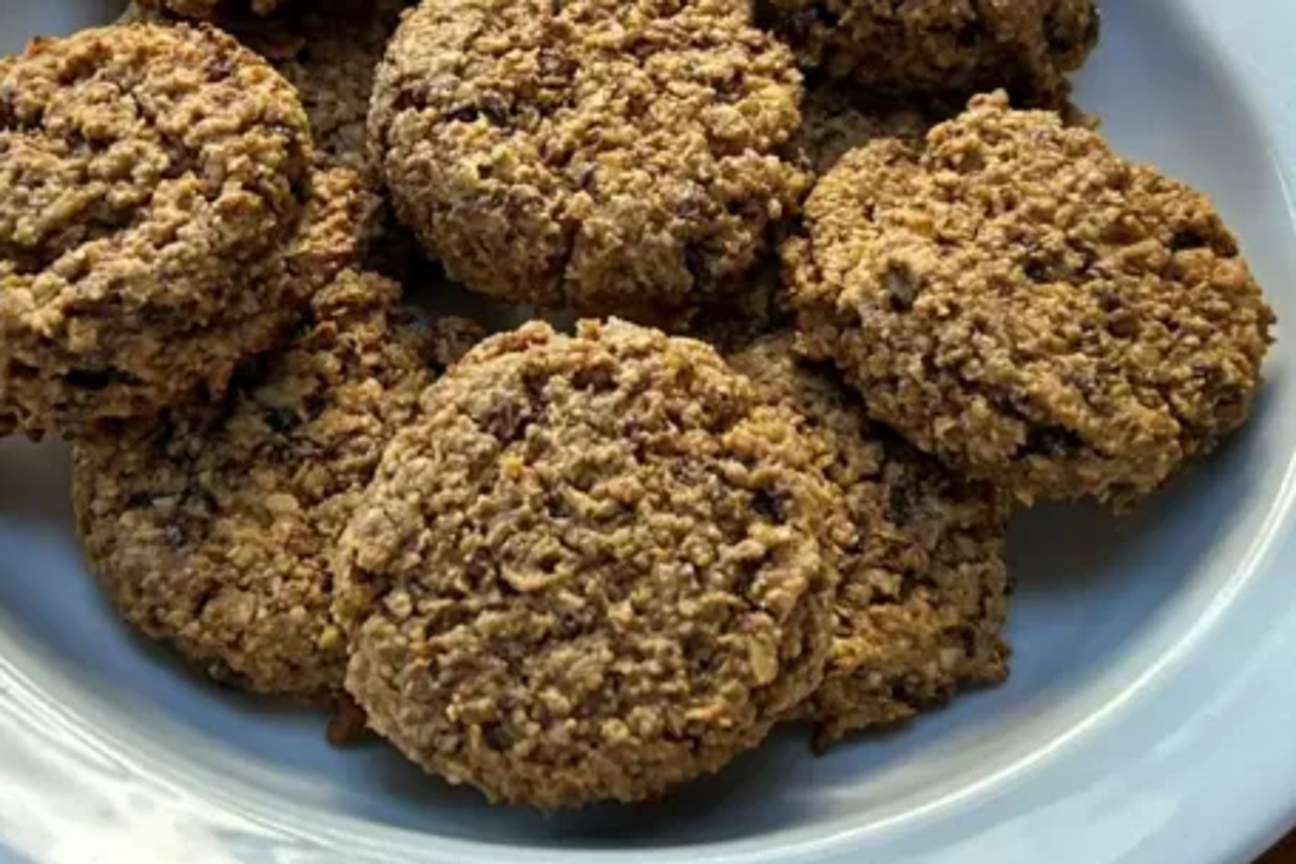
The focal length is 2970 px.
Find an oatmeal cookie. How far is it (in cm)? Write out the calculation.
Pixel: (586, 567)
Endpoints: (370, 720), (791, 424)
Apparent size = √((791 - 370)² + (720 - 424)²) = 515 px
Physical size ≈ 6.8 cm
Distance from the camera = focal length · physical size / apparent size = 2970 · 6.8 / 515 = 39.2 cm
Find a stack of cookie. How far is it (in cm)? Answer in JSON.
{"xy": [567, 160], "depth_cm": 43.7}
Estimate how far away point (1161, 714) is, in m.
0.401
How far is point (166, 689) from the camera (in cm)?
42.3
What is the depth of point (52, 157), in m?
0.423
